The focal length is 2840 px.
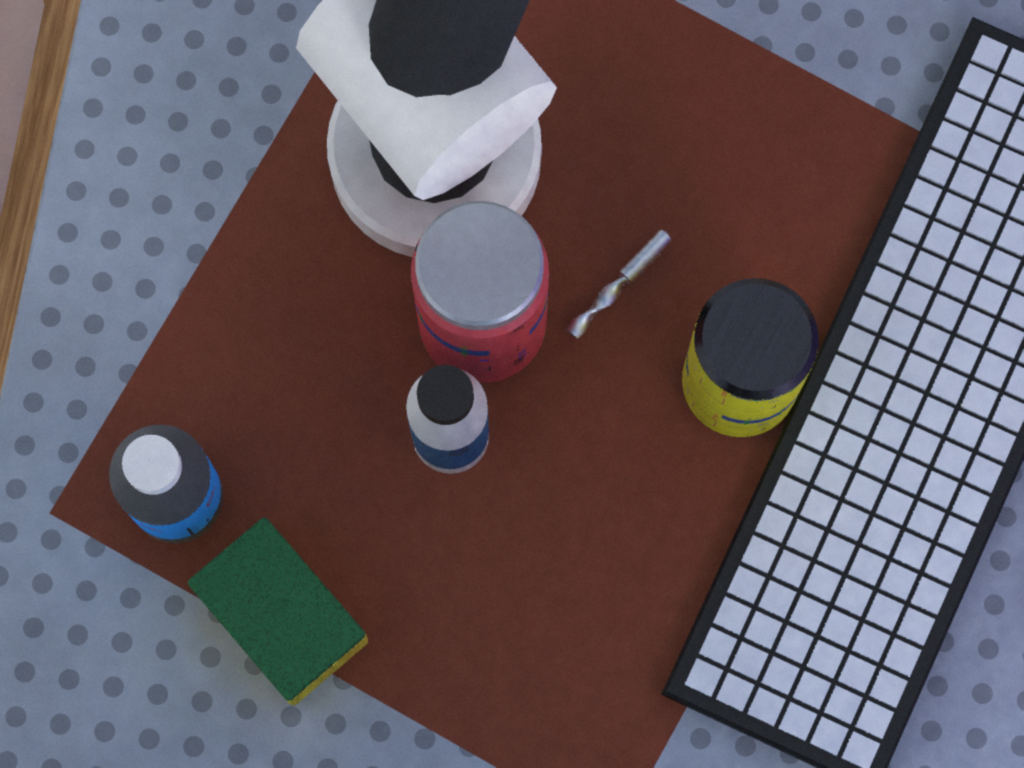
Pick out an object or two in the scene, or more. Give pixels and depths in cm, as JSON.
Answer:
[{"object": "bottle", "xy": [166, 483], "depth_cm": 149.6}, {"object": "keyboard", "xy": [885, 451], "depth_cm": 159.8}]

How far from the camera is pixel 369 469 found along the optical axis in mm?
1614

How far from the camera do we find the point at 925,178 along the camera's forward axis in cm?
163.2

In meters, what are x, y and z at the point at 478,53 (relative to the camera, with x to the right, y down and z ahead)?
(-0.016, -0.162, 1.389)

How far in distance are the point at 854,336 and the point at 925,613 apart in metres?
0.16

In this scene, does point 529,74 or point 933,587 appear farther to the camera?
point 933,587

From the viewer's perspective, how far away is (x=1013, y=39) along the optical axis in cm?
164.8

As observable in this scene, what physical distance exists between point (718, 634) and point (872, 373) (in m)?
0.17

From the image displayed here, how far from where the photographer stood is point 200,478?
1.53m

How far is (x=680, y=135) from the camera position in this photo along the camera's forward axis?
5.418ft

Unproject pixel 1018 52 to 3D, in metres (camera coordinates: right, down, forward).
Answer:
(0.293, -0.192, 1.643)

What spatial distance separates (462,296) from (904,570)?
30.5 centimetres

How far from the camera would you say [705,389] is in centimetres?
153.5

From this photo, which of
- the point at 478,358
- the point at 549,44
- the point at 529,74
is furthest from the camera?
the point at 549,44

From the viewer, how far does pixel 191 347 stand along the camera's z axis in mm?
1628

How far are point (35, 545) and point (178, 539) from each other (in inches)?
3.28

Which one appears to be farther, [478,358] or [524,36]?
[524,36]

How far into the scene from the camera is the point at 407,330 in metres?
1.63
